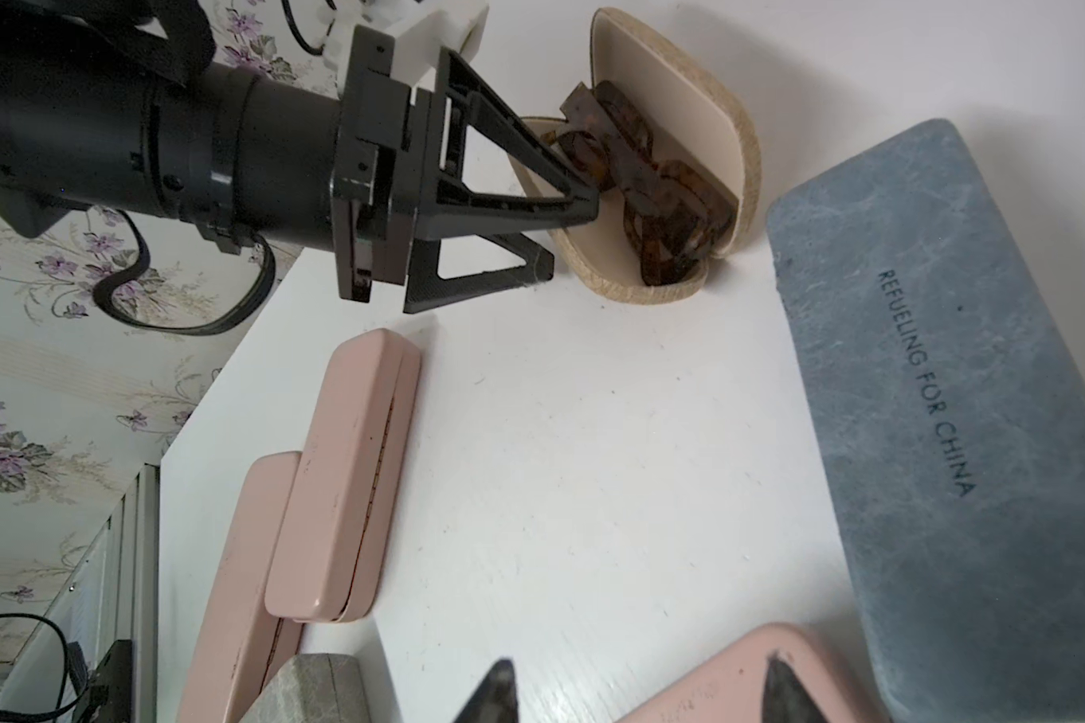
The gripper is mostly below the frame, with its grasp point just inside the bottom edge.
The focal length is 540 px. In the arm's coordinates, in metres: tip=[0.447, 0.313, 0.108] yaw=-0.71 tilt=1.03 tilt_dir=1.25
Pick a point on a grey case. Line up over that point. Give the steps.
Grey case: pixel (1029, 617)
Going straight down, the gripper lands at: (793, 681)
Gap right in the picture: about 0.064 m
Gap up in the picture: about 0.014 m
Picture right, in the arm's axes = (cos(yaw), sin(yaw)) = (cos(-0.71), sin(-0.71)) = (0.758, -0.652)
Picture up, in the arm's axes = (-sin(yaw), cos(yaw)) = (0.652, 0.758)
Move = gap right * picture right + gap up * picture up = 0.064 * (0.758, -0.652) + 0.014 * (0.652, 0.758) = (0.058, -0.031) m
Target = tip + move = (0.447, 0.313) + (0.058, -0.031) = (0.505, 0.282) m
Length of the move = sqrt(0.058^2 + (-0.031)^2) = 0.066 m
Lined up before moving (within 0.02 m)? 0.066 >= 0.02, so no
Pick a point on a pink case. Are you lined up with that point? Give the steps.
Pink case: pixel (323, 584)
Going straight down, the gripper lands at: (793, 681)
Gap right in the picture: about -0.240 m
Gap up in the picture: about 0.039 m
Picture right, in the arm's axes = (cos(yaw), sin(yaw)) = (cos(-0.71), sin(-0.71)) = (0.758, -0.652)
Picture up, in the arm's axes = (-sin(yaw), cos(yaw)) = (0.652, 0.758)
Move = gap right * picture right + gap up * picture up = -0.240 * (0.758, -0.652) + 0.039 * (0.652, 0.758) = (-0.156, 0.186) m
Target = tip + move = (0.447, 0.313) + (-0.156, 0.186) = (0.291, 0.499) m
Length of the move = sqrt((-0.156)^2 + 0.186^2) = 0.243 m
Lined up (within 0.02 m)? 0.243 >= 0.02, so no
